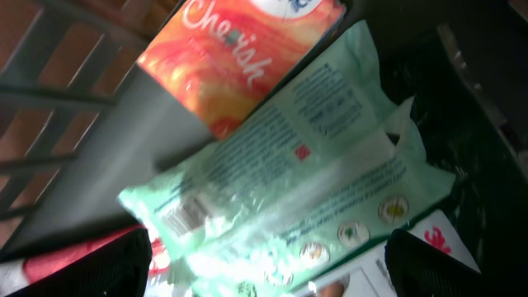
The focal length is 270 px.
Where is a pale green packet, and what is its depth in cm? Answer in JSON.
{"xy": [292, 147], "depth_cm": 11.1}
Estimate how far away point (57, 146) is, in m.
0.120
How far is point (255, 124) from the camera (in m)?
0.114
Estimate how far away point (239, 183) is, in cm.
11.4
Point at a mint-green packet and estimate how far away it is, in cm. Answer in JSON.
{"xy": [318, 178], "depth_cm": 11.1}
